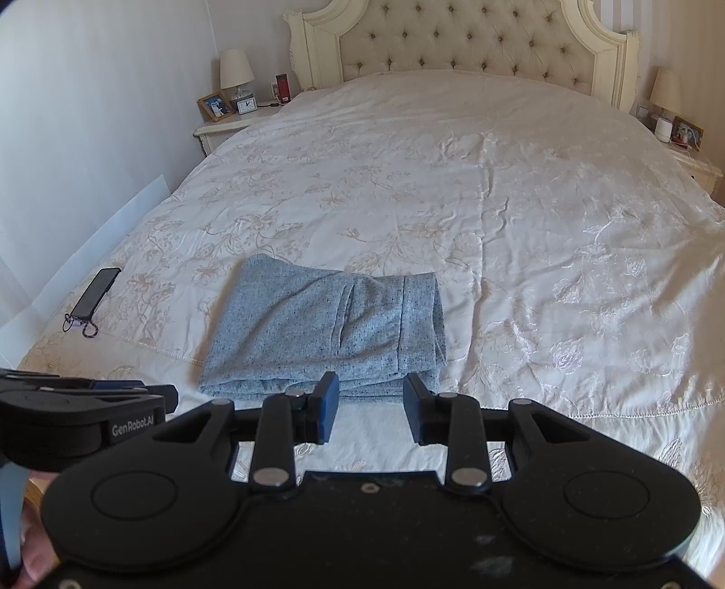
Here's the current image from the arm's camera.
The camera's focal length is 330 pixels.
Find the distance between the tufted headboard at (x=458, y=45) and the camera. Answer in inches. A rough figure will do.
52 inches

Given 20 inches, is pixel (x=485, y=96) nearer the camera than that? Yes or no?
no

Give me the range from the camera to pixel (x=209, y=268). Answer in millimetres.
571 millimetres

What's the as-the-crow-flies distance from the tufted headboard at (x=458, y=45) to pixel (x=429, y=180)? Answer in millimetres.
1183 millimetres

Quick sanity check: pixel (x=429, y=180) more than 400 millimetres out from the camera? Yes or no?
yes

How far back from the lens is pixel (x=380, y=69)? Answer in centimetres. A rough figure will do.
149 centimetres

